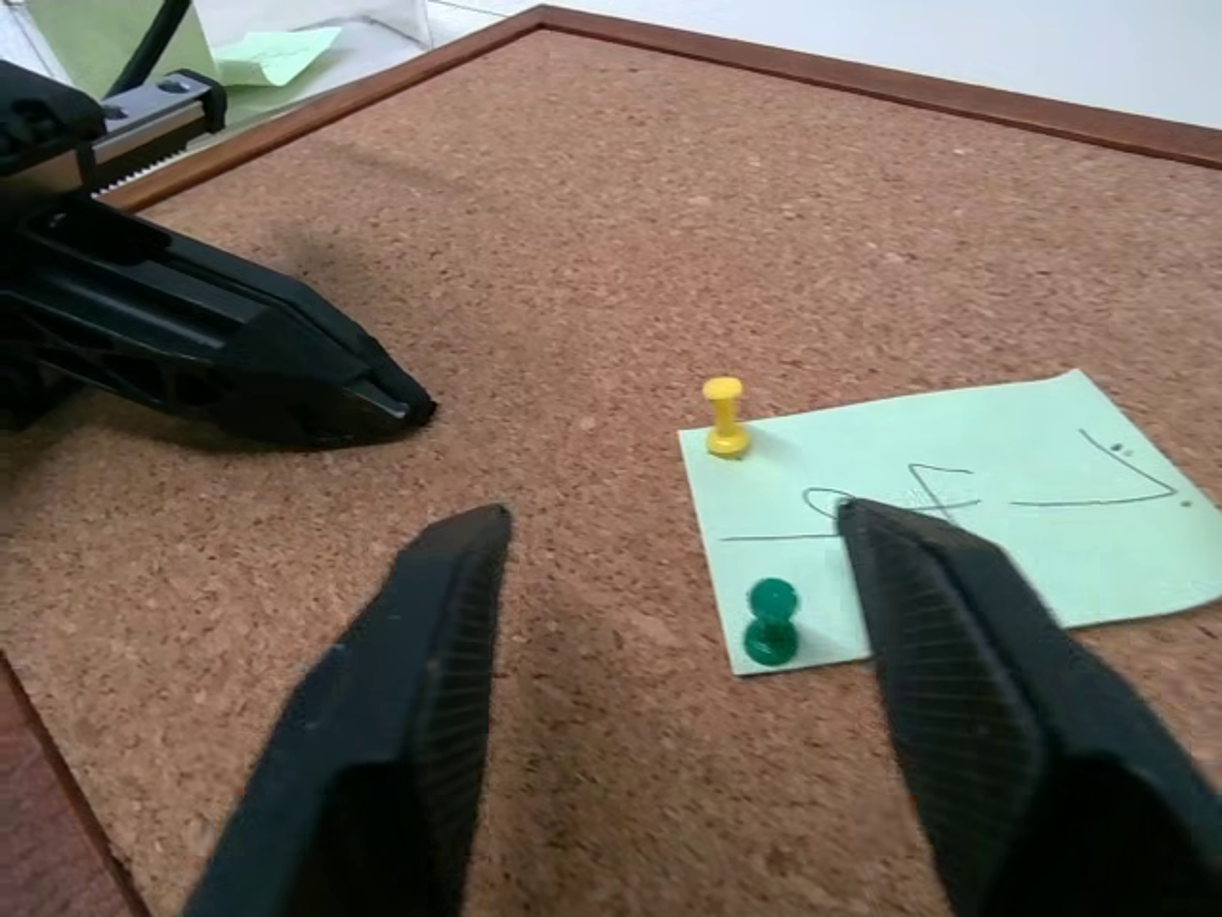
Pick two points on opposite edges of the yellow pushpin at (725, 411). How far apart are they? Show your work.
Real size: about 1.5 cm
Opposite edges: (723, 376), (729, 458)
Size in pixels = sqrt((729 - 723)^2 + (458 - 376)^2) = 82 px
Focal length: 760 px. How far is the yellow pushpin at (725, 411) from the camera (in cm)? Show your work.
Distance from the camera = focal length * real size / size in pixels = 760 * 1.5 / 82 = 13.9 cm
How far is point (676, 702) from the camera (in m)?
0.10
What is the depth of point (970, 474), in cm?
12.7
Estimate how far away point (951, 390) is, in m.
0.14
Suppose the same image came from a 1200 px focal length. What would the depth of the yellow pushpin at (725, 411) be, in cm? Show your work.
Distance from the camera = focal length * real size / size in pixels = 1200 * 1.5 / 82 = 22.0 cm
